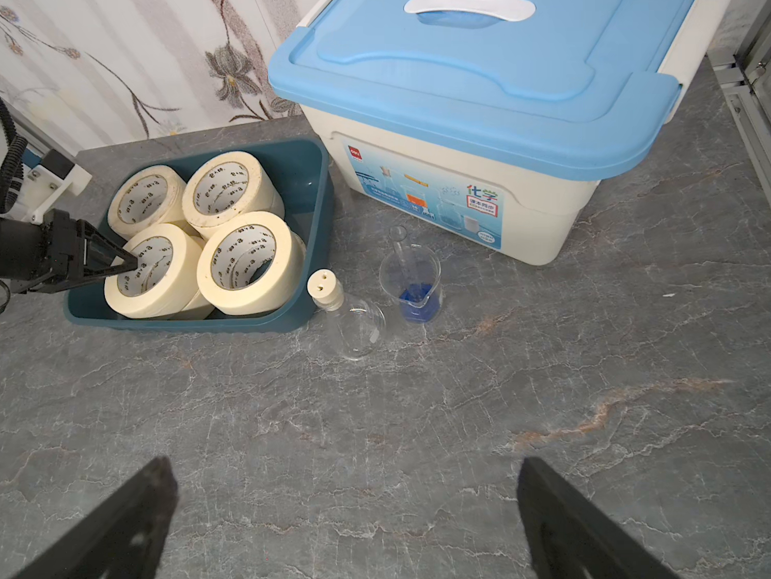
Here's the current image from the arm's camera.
### Is the tub at x=483, y=112 still farther away than 10 cm along the line the tool tip is pointing?
A. No
B. Yes
B. Yes

### Do you know how far the fingertips are from the storage box at x=188, y=324?
A. 119.0 cm
B. 34.3 cm
C. 63.9 cm
D. 18.4 cm
B. 34.3 cm

### The tub at x=483, y=112: does the gripper go up or down in its camera picture to point straight at it?
A. up
B. down
A. up

### Quick one: lateral offset from the jaws to the tub at x=483, y=112?
A. left: 9.4 cm
B. right: 9.4 cm
B. right: 9.4 cm

### What forward advance puts the fingertips level with the art tape at x=263, y=296?
A. 43.4 cm
B. 73.1 cm
C. 123.3 cm
D. 25.7 cm
D. 25.7 cm

### To center the gripper on the art tape at x=263, y=296, go left or right?
A. left
B. right
A. left

